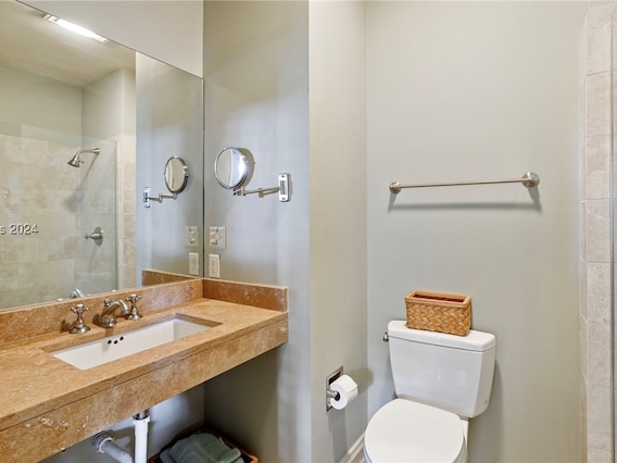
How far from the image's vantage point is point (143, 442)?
123cm

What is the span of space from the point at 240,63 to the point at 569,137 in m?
1.46

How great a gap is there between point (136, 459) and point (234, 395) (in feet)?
1.66

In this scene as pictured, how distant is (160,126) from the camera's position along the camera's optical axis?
164 cm

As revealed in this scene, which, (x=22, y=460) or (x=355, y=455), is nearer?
(x=22, y=460)

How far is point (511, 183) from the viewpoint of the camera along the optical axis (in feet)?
5.01

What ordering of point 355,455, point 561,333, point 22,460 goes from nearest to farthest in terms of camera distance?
point 22,460, point 561,333, point 355,455

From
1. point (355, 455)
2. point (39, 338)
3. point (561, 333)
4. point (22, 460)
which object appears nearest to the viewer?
point (22, 460)

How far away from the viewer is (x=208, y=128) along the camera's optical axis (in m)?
1.75

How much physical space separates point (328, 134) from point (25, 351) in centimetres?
133

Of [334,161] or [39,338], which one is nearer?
[39,338]

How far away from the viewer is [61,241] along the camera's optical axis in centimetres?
126

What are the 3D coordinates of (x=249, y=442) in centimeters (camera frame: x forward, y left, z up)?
(159, 28, -98)

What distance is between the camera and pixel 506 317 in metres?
1.56

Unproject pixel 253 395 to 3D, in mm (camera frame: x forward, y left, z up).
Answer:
(1577, 254, -752)

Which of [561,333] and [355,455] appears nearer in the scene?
[561,333]

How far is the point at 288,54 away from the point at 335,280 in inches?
39.1

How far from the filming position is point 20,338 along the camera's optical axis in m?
1.12

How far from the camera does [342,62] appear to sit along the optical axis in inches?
64.0

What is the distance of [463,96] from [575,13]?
0.48 meters

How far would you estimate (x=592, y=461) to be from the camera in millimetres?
1295

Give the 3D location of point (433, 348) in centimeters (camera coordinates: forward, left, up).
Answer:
(151, -54, -51)

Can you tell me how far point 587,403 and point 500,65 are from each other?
1.41m
